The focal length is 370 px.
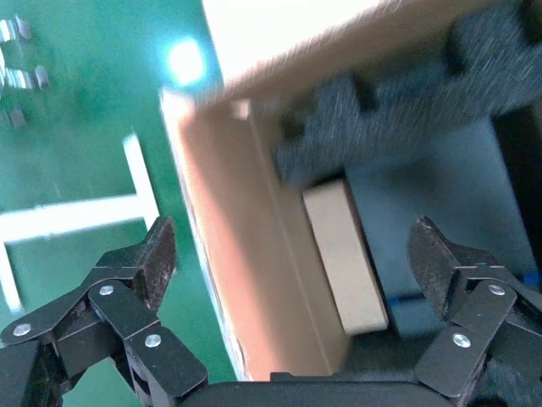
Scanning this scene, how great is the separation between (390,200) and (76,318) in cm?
38.1

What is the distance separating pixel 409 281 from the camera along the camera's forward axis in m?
0.440

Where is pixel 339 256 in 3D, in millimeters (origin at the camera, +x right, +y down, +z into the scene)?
(81, 64, 444)

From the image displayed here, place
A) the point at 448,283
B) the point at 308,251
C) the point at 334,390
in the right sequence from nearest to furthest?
the point at 334,390
the point at 448,283
the point at 308,251

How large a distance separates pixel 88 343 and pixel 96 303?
11 mm

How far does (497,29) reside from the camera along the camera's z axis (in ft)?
1.046

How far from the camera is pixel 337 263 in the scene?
445 mm

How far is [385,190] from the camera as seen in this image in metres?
0.428

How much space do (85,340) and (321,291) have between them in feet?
1.155

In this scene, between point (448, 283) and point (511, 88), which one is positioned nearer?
point (448, 283)

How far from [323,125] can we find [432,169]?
0.135 meters

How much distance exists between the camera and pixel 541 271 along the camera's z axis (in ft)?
1.319

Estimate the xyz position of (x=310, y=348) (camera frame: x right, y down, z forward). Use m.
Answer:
(0.039, 0.143, 0.363)

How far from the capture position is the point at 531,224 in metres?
0.398

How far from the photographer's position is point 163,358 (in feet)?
0.272

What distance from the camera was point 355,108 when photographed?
362mm

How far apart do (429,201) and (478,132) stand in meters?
0.085

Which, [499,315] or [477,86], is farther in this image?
[477,86]

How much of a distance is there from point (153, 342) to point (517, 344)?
0.315 feet

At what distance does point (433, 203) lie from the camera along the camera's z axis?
0.413 metres

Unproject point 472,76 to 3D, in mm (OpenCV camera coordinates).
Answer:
(167, -105, 309)

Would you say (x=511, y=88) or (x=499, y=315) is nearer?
(x=499, y=315)

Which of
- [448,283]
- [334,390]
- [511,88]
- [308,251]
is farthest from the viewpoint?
[308,251]
